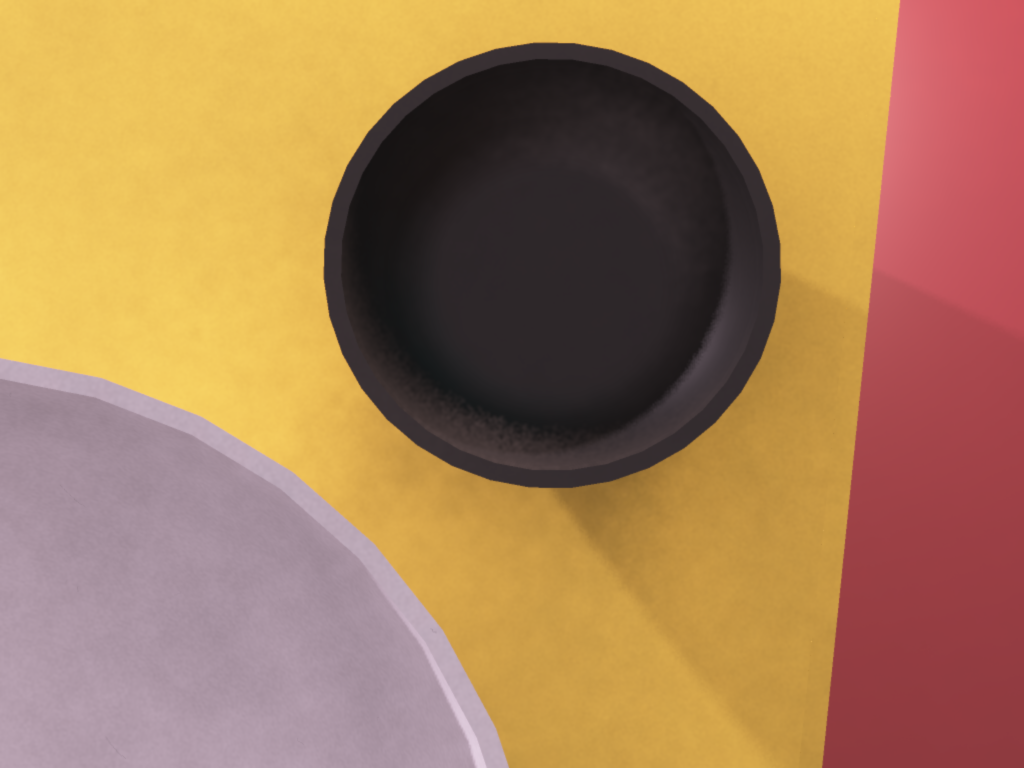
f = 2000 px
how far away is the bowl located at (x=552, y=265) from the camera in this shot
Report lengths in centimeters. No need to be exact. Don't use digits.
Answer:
thirty-six centimetres
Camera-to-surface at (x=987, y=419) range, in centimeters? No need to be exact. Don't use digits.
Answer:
eighty-one centimetres
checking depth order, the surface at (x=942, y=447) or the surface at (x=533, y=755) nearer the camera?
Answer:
the surface at (x=533, y=755)
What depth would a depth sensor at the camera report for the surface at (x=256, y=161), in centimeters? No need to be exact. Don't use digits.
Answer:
thirty-seven centimetres
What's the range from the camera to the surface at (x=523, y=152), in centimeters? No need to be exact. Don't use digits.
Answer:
thirty-six centimetres
